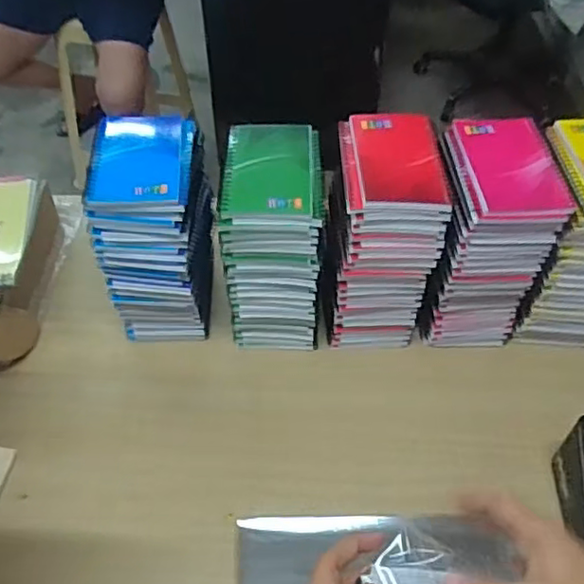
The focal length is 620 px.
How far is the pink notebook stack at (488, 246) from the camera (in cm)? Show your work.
Endpoints: (512, 119), (486, 347)
True size: about 25.1 cm
Size in the image = sqrt((512 - 486)^2 + (347 - 119)^2) = 229 px
Distance from the camera = focal length * true size / size in the image = 620 * 25.1 / 229 = 68.0 cm
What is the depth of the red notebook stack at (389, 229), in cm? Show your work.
Endpoints: (393, 113), (387, 347)
True size: about 25.0 cm
Size in the image = sqrt((393 - 387)^2 + (347 - 113)^2) = 234 px
Distance from the camera = focal length * true size / size in the image = 620 * 25.0 / 234 = 66.2 cm
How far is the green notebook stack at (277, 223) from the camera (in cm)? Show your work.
Endpoints: (269, 124), (269, 347)
True size: about 23.9 cm
Size in the image = 347 - 124 = 223 px
Distance from the camera = focal length * true size / size in the image = 620 * 23.9 / 223 = 66.4 cm
